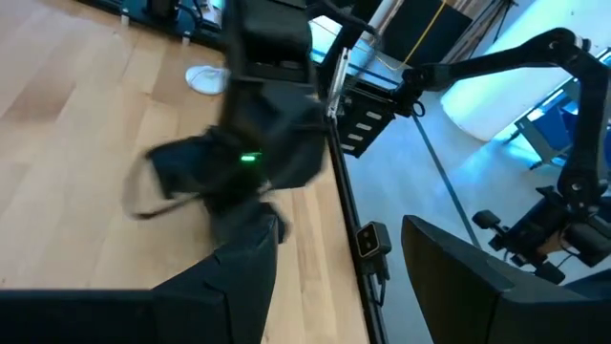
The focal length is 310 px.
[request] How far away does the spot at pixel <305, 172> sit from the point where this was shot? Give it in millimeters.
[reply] Around 264 mm.
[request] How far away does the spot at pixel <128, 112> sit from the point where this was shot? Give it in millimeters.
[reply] Around 457 mm.
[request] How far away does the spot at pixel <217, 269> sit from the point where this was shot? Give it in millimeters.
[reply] Around 68 mm.
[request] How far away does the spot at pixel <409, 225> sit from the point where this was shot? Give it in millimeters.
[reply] Around 101 mm.
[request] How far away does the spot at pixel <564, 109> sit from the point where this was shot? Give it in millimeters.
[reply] Around 3441 mm.
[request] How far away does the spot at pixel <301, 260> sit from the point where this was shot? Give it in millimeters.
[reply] Around 447 mm.
